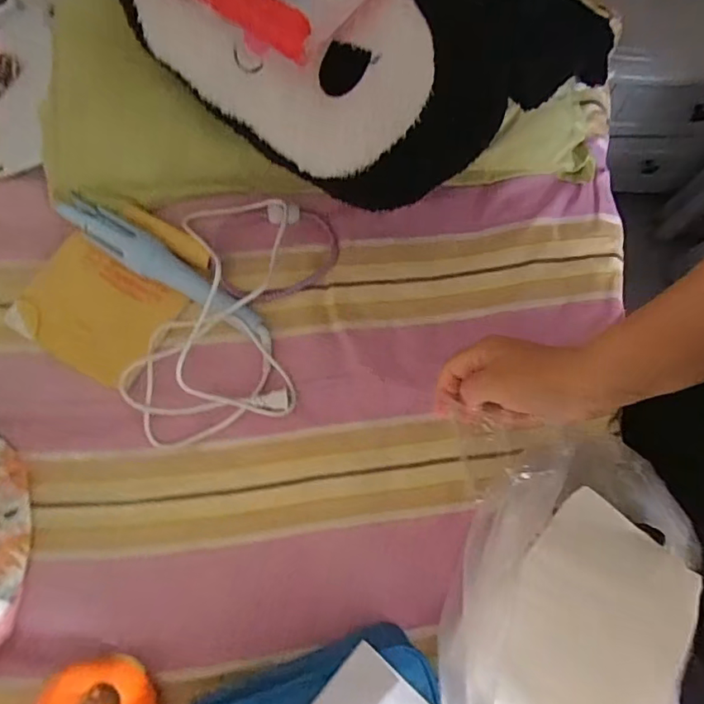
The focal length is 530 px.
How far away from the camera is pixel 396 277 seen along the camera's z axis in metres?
0.717

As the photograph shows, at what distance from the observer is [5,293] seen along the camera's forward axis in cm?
71.5

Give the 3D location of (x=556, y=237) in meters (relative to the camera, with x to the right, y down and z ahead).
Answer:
(0.280, -0.156, 0.710)

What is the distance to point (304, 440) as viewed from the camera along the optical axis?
666mm

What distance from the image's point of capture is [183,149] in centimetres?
68.5

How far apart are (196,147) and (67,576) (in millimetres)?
543

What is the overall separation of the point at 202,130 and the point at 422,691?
68.4 cm

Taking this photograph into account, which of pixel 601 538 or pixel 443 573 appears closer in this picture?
pixel 601 538

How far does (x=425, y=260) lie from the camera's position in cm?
72.0

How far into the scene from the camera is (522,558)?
1.743ft

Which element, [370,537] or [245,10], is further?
[370,537]

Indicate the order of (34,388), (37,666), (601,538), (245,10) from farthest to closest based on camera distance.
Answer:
(34,388), (37,666), (601,538), (245,10)

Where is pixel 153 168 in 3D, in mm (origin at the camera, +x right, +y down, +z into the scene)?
(-261, -242, 700)

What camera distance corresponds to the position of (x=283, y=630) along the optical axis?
624 millimetres

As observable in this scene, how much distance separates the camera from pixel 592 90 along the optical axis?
0.734m

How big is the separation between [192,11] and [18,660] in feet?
2.397

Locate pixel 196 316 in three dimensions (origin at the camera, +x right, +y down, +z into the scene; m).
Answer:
(-0.199, -0.046, 0.685)

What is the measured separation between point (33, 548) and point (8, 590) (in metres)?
0.048

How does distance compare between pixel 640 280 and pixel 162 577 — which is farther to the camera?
pixel 640 280

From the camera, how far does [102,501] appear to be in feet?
2.130

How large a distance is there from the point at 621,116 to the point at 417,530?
32.07 inches

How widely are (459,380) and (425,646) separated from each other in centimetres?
37.5

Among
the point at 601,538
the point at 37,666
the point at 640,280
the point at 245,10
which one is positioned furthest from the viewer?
the point at 640,280
